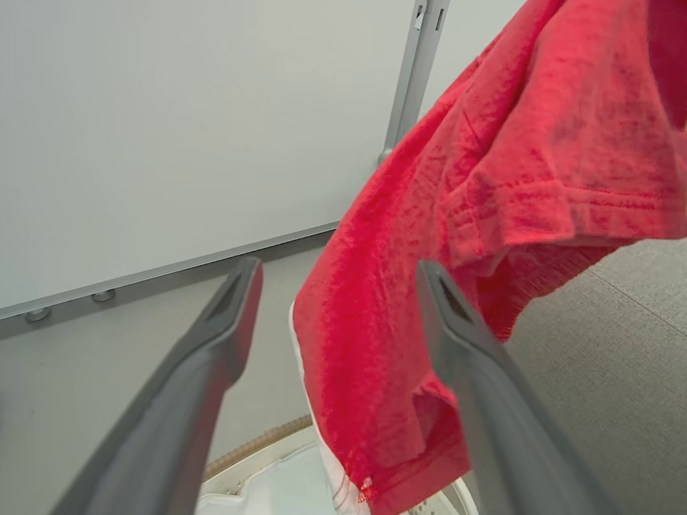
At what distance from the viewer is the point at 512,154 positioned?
4.19 inches

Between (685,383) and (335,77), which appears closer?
(685,383)

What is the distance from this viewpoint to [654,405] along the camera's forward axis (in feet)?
1.152

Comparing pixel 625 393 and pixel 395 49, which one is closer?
pixel 625 393

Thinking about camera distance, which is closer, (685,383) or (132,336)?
(685,383)

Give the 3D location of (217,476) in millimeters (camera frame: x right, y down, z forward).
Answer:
(-120, 209, 358)

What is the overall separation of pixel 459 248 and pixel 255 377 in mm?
556

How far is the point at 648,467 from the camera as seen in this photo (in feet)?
1.185

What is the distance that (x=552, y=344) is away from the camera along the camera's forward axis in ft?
1.347

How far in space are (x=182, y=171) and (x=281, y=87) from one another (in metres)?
0.201

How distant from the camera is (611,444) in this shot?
1.256 feet

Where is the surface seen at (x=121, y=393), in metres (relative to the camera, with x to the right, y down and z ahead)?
(-0.328, 0.202, 0.547)

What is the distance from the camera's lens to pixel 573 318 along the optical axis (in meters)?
0.396

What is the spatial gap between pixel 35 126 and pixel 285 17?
35.7cm

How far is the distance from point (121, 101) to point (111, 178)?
111 millimetres

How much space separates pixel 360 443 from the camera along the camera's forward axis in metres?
0.166

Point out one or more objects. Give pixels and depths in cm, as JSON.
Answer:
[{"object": "shirt", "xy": [516, 176], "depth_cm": 10.6}]

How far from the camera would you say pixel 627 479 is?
0.378 metres
